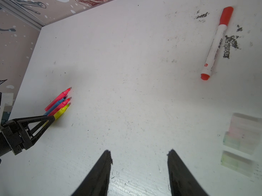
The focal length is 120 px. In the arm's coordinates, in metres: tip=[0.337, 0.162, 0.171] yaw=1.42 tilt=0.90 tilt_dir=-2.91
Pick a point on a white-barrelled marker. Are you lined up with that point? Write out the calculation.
White-barrelled marker: at (216, 43)
Where the gripper would land, going straight down: (173, 143)
Error right in the picture ≈ 0.101 m
Error up in the picture ≈ 0.168 m
Picture right, in the arm's axes = (cos(yaw), sin(yaw)) = (cos(1.42), sin(1.42)) = (0.150, 0.989)
Picture up, in the arm's axes = (-sin(yaw), cos(yaw)) = (-0.989, 0.150)
Move = error right · picture right + error up · picture up = 0.101 · (0.150, 0.989) + 0.168 · (-0.989, 0.150) = (-0.151, 0.125) m
Target = tip + move = (0.337, 0.162) + (-0.151, 0.125) = (0.186, 0.287) m
Length of the move = √((-0.151)² + 0.125²) = 0.196 m
Lined up (within 0.02 m)? 0.196 ≥ 0.02, so no
